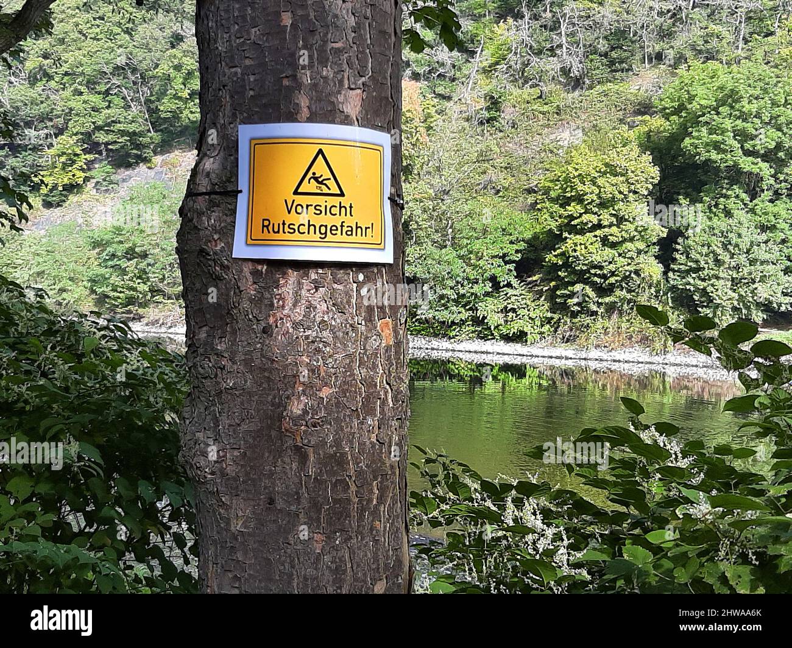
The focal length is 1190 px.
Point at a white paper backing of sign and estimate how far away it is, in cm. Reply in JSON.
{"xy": [308, 250], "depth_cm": 185.6}
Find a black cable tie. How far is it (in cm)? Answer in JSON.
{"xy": [214, 192], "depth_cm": 187.3}
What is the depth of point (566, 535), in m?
2.033
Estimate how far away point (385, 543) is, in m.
1.869
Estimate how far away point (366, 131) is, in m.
1.869
